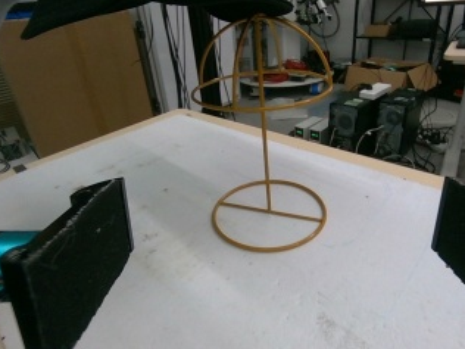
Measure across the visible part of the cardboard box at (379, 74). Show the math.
Physical size ~ 65.4 cm
Edge pixels: (348, 73), (436, 76)
Apparent size = sqrt((436 - 348)**2 + (76 - 73)**2) = 88 px
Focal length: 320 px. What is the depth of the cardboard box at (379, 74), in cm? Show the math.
Distance from the camera = focal length * physical size / apparent size = 320 * 65.4 / 88 = 237.8 cm
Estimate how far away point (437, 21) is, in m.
2.533
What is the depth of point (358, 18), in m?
3.103
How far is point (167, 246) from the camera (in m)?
0.401
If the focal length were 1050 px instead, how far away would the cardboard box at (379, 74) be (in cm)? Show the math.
Distance from the camera = focal length * physical size / apparent size = 1050 * 65.4 / 88 = 780.3 cm
